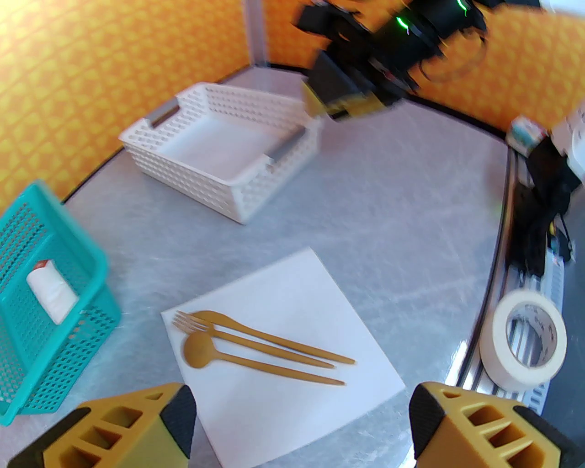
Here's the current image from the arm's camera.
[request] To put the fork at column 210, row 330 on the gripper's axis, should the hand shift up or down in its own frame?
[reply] Down.
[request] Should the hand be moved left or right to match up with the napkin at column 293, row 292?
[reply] Right.
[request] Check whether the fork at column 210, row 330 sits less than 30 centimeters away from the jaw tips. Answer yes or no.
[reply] Yes.
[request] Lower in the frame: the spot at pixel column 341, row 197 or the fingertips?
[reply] The fingertips.
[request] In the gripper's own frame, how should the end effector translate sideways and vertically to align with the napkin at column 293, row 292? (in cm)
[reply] Right: 1.3 centimeters, then down: 12.3 centimeters.
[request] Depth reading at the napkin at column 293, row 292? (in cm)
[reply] 34.2 centimeters.
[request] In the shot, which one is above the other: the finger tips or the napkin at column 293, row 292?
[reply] The napkin at column 293, row 292.
